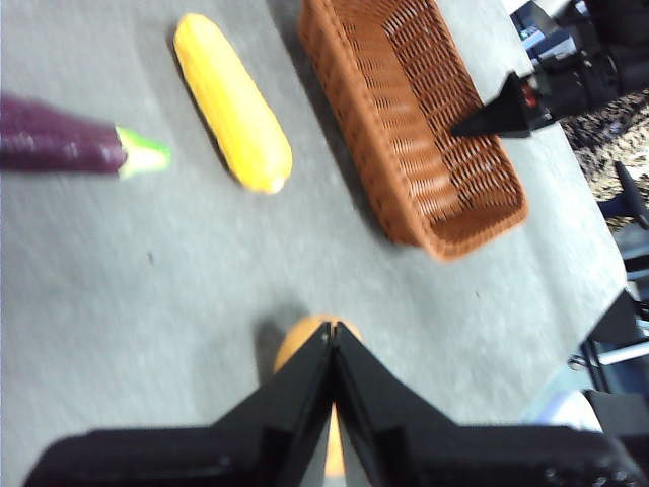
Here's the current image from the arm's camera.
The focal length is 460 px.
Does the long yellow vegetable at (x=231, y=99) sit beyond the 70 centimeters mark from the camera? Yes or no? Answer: No.
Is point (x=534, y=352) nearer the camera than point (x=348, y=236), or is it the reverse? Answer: Point (x=348, y=236).
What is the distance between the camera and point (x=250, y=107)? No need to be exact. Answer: 32 centimeters.
